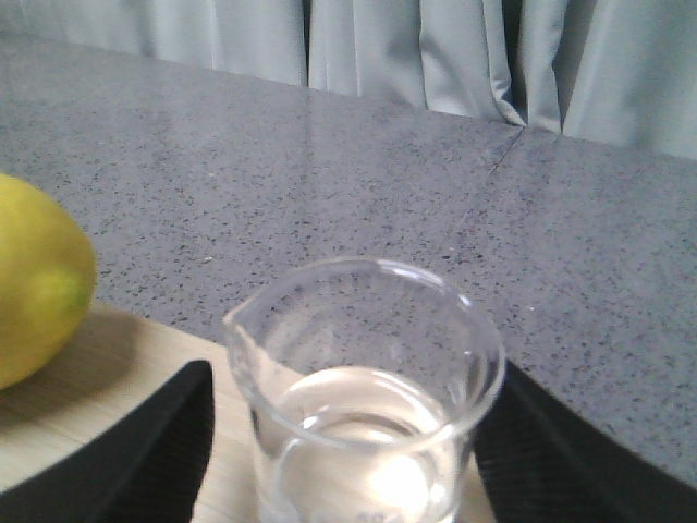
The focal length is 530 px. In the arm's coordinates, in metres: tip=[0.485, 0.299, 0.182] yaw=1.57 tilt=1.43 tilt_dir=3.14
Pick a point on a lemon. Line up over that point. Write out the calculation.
Lemon: pixel (47, 255)
Going straight down, the gripper lands at: (355, 395)
Offset right in the picture ≈ -0.078 m
Offset up in the picture ≈ 0.034 m
Picture right, in the arm's axes = (cos(yaw), sin(yaw)) = (cos(1.57), sin(1.57)) = (0.001, 1.000)
Picture up, in the arm's axes = (-sin(yaw), cos(yaw)) = (-1.000, 0.001)
Move = offset right × picture right + offset up × picture up = -0.078 × (0.001, 1.000) + 0.034 × (-1.000, 0.001) = (-0.034, -0.078) m
New position = tip + move = (0.485, 0.299) + (-0.034, -0.078) = (0.451, 0.221) m
Length of the move = √((-0.034)² + (-0.078)²) = 0.085 m
Lined up to begin with (within 0.02 m)? 0.085 ≥ 0.02, so no
